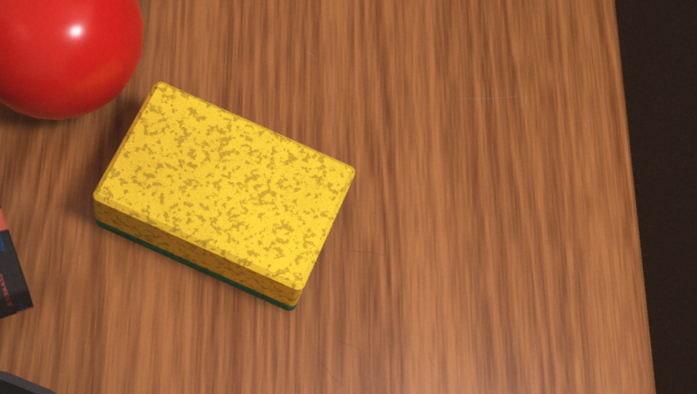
Find the real distance, not the image one, between the spot at (122, 187) and the sponge located at (222, 195). Round it.
Answer: 0.04 metres
Would the spot at (502, 103) be farther from the viewpoint than the spot at (91, 25)? Answer yes or no.
Answer: yes
How much extra distance from the camera does the spot at (514, 260) have compared with the spot at (19, 15)? Round it.
Answer: 0.06 metres
The sponge located at (222, 195) is how far from the camera? Round it.
Answer: 0.44 metres
Estimate how far from the lens the spot at (122, 187) is. Round it.
Answer: 0.43 metres
Say the depth of the spot at (237, 192). Round it.
Answer: 0.44 metres
i need the depth for the spot at (109, 250)
Round it.
Answer: 0.45 metres
